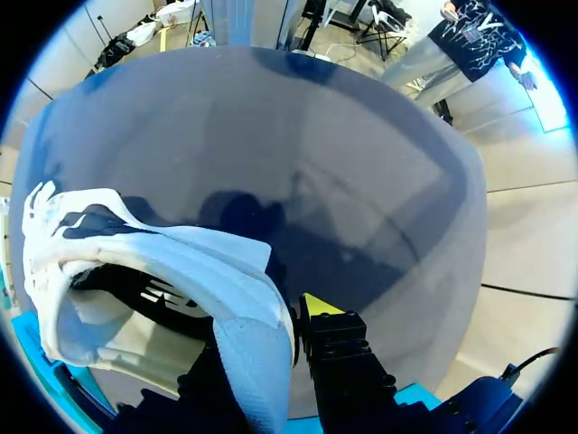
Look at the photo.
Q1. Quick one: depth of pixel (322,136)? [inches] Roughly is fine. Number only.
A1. 9

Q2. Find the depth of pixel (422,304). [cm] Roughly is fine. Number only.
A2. 26

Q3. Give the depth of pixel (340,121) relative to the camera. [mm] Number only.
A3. 236

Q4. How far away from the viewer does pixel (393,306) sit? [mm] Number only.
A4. 242

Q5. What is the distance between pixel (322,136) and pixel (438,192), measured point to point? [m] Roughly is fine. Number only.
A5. 0.25

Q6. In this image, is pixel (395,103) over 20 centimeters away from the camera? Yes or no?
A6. Yes

